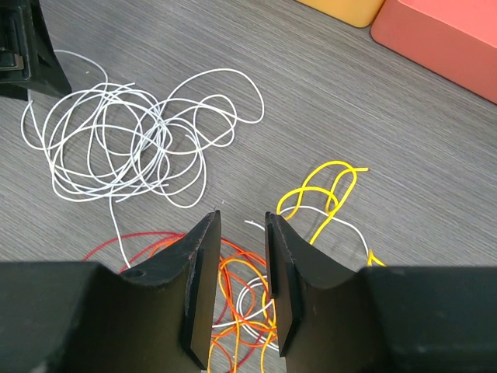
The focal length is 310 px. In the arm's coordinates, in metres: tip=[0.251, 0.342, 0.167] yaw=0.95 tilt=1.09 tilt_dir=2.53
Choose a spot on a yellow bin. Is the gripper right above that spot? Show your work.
Yellow bin: at (358, 13)
Where the gripper would land: (250, 238)
Error right in the image ~ 0.112 m
Error up in the image ~ 0.229 m
Image right, in the arm's axes = (cos(yaw), sin(yaw)) = (cos(0.95), sin(0.95)) = (0.582, 0.813)
Image up, in the arm's axes = (-sin(yaw), cos(yaw)) = (-0.813, 0.582)
Move = error right * image right + error up * image up = 0.112 * (0.582, 0.813) + 0.229 * (-0.813, 0.582) = (-0.121, 0.224) m
Target = tip + move = (0.251, 0.342) + (-0.121, 0.224) = (0.130, 0.566) m
Length of the move = sqrt((-0.121)**2 + 0.224**2) = 0.255 m
Lined up (within 0.02 m)? 0.255 >= 0.02, so no
